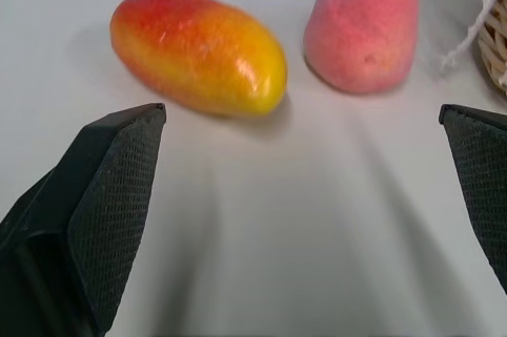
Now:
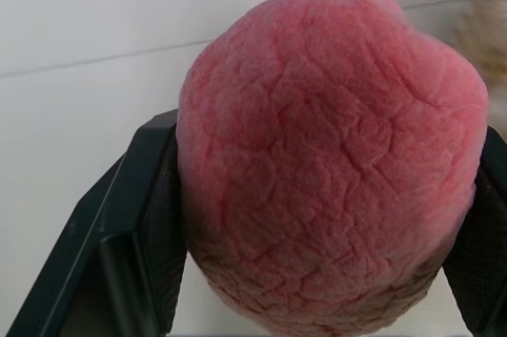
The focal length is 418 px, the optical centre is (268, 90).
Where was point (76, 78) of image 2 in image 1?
out of view
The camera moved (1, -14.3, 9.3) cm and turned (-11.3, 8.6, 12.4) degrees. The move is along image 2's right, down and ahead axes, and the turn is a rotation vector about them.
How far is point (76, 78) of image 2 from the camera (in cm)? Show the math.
Match in image 1: out of view, so can't triangulate
Depth by eye: about 22.7 cm
